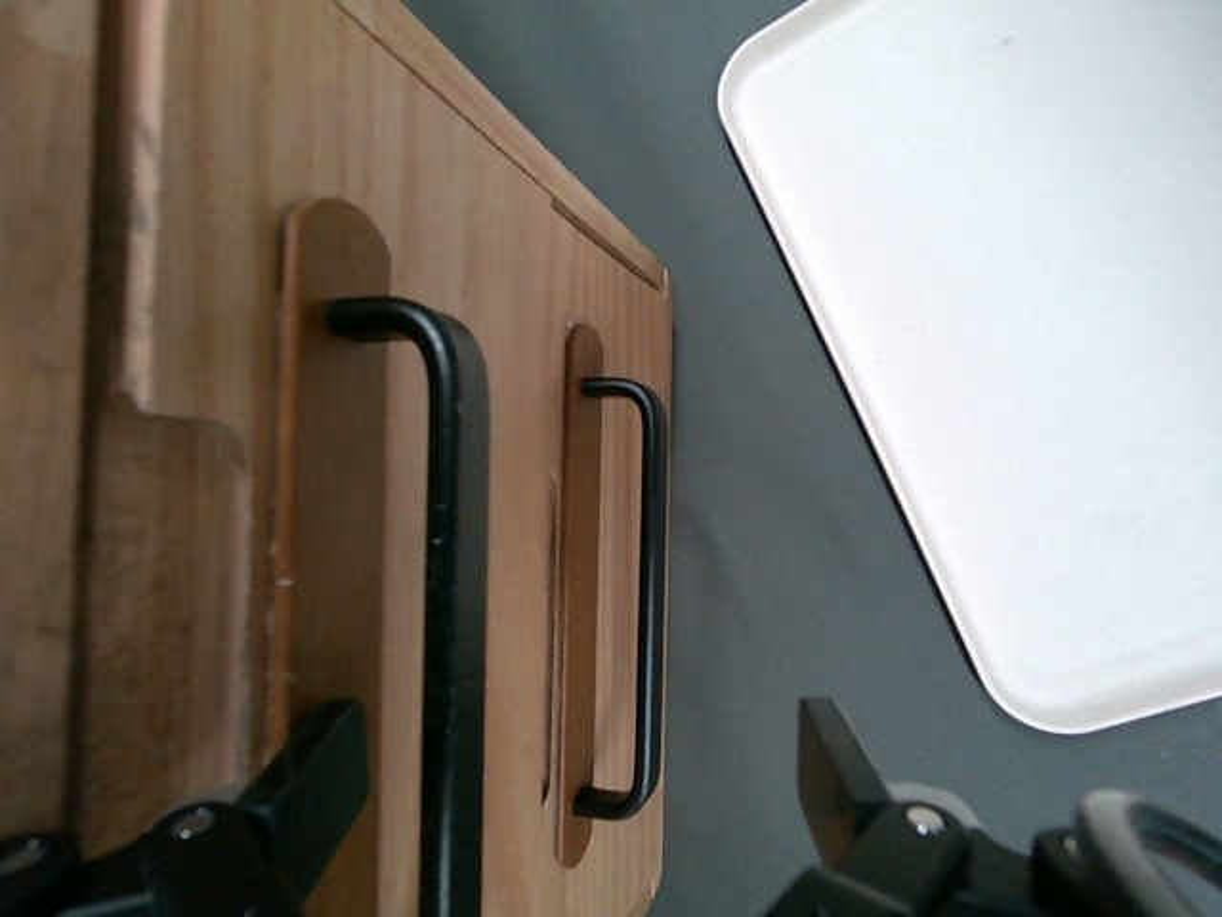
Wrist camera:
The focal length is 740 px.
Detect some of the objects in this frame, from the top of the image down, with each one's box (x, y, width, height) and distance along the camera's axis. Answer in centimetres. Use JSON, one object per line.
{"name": "white plastic tray", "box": [720, 0, 502, 732], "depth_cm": 35.7}
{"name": "wooden drawer cabinet", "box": [0, 0, 670, 917], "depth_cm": 12.9}

